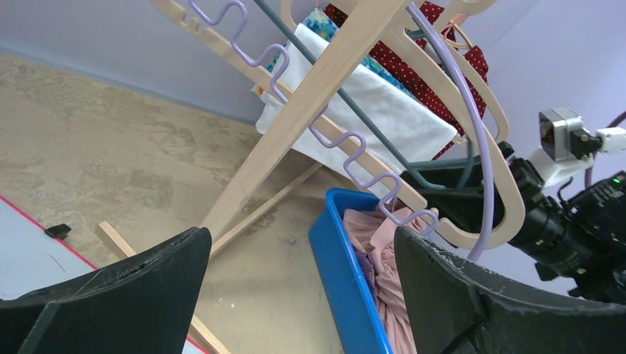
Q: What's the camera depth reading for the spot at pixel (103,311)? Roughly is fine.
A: roughly 0.07 meters
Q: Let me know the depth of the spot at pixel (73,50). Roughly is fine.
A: roughly 0.61 meters
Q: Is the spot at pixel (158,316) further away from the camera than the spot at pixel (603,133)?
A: nope
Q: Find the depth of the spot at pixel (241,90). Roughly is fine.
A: roughly 0.79 meters
